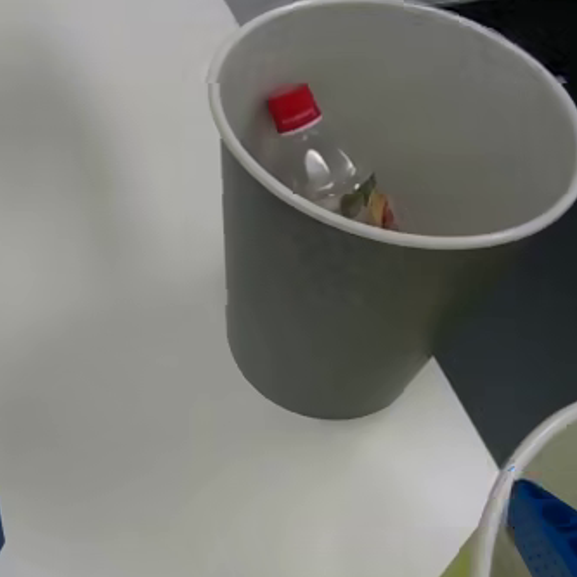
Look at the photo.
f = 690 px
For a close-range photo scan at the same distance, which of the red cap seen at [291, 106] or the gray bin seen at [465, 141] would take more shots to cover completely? The gray bin
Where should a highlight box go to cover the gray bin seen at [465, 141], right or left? Right
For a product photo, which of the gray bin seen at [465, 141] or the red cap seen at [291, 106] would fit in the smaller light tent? The red cap
